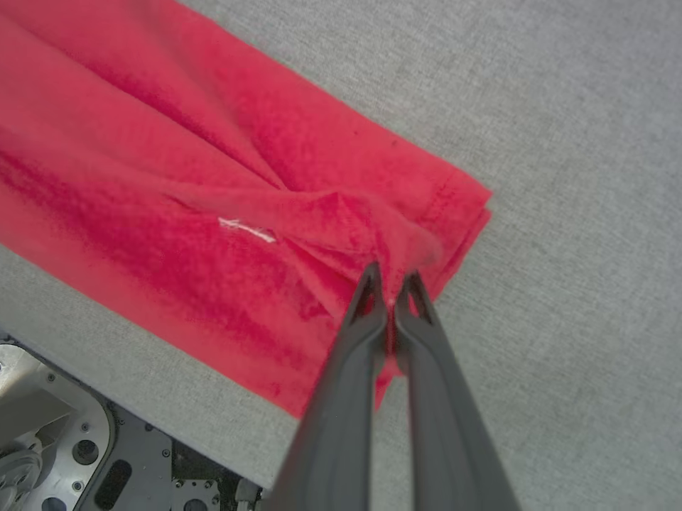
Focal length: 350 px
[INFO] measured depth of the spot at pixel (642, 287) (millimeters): 144
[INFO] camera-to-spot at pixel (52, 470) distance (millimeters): 385
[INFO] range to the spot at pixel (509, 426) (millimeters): 153
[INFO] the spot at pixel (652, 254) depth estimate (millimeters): 143
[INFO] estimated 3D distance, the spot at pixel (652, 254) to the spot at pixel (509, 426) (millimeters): 104
